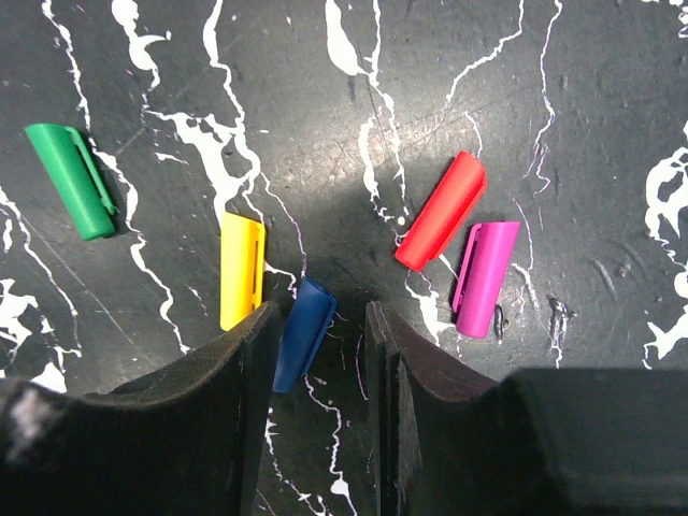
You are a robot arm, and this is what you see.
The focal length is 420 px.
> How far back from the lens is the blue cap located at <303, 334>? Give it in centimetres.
about 15.2 centimetres
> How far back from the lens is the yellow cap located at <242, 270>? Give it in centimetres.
about 14.8 centimetres
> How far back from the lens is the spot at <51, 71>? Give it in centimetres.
about 14.7 centimetres
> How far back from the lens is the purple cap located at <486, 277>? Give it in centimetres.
about 14.2 centimetres
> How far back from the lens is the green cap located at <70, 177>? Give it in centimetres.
about 14.3 centimetres
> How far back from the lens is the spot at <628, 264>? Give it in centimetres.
about 15.0 centimetres
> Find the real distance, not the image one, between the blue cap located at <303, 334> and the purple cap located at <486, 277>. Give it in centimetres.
about 6.6 centimetres
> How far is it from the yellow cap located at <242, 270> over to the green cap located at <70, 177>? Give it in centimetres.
about 6.6 centimetres
